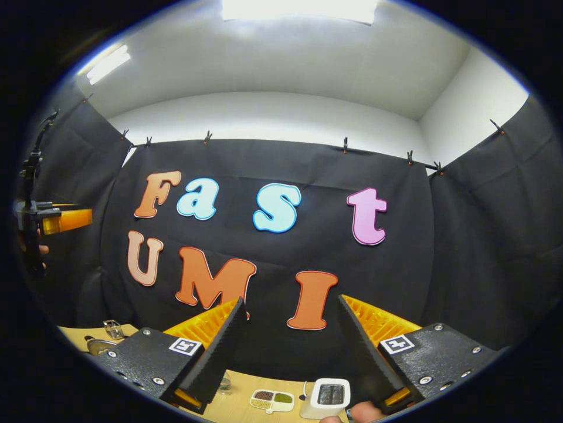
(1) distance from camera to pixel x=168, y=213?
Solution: 715 mm
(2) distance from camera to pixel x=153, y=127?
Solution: 1531 mm
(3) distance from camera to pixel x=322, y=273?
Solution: 576 mm
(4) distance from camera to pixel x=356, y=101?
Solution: 1623 mm
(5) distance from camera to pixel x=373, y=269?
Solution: 557 mm
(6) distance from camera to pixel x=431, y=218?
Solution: 591 mm
